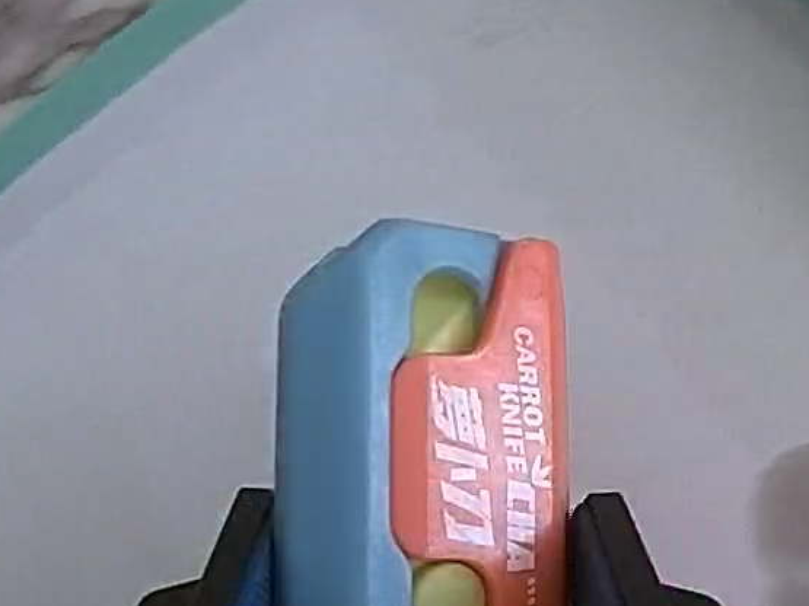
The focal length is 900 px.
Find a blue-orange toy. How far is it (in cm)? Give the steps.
Pixel: (421, 503)
Endpoints: (275, 487), (565, 492)
Span in the image = sqrt((565 - 275)^2 + (492 - 487)^2) = 290 px
Actual span: about 3.7 cm
Depth = focal length * actual span / span in the image = 900 * 3.7 / 290 = 11.5 cm
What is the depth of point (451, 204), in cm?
18.7
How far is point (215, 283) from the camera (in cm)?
19.6
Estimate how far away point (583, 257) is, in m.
0.174
